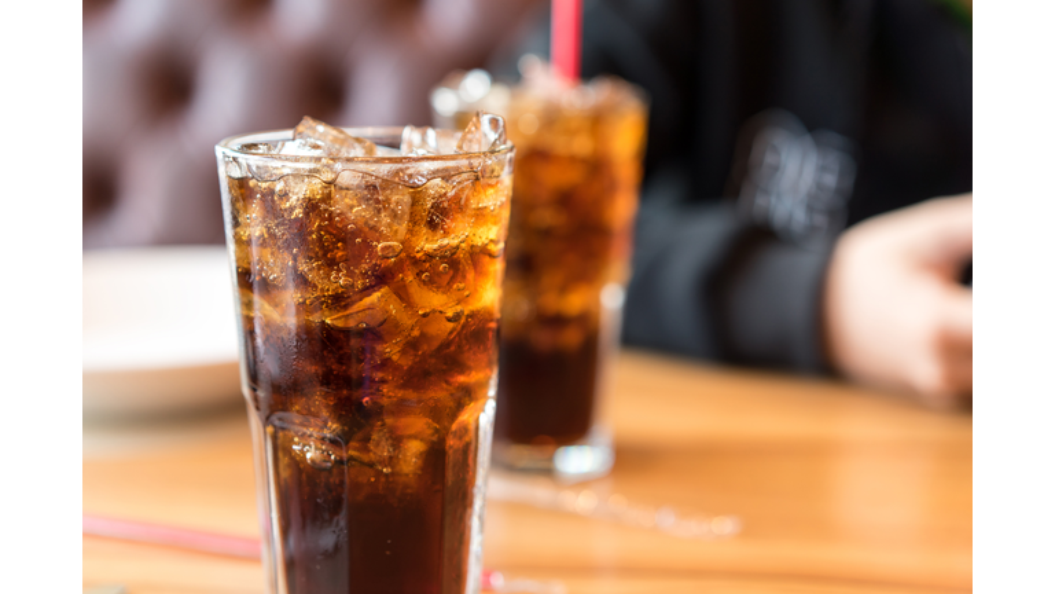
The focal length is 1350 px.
How broad is the red straw on table at (172, 536)?
Answer: Somewhere near 0.6 centimeters.
I need the length of the tall drinking glass at (561, 260).
Answer: Approximately 15.4 centimeters.
I'd like the real length of the glass rim at (359, 132), please.
Answer: Around 8.4 centimeters long.
How far back from the lens is the tall drinking glass at (561, 260)?
Answer: It's roughly 52.3 centimeters from the lens.
Distance from camera: which is greater, the white plate or the red straw on table at (172, 536)?
Answer: I'd go with the white plate.
